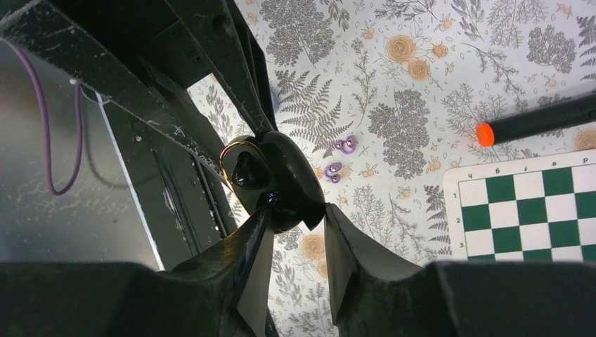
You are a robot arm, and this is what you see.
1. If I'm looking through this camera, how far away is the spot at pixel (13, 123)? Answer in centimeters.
55.9cm.
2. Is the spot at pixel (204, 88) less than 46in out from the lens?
yes
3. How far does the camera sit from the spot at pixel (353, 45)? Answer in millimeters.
Maybe 455mm.
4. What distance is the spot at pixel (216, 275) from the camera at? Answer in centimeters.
The spot at pixel (216, 275) sits about 6.3cm away.
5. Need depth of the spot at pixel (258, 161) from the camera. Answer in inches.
Estimated at 5.8in.
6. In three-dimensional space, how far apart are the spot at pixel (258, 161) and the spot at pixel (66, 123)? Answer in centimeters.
Close to 56.7cm.
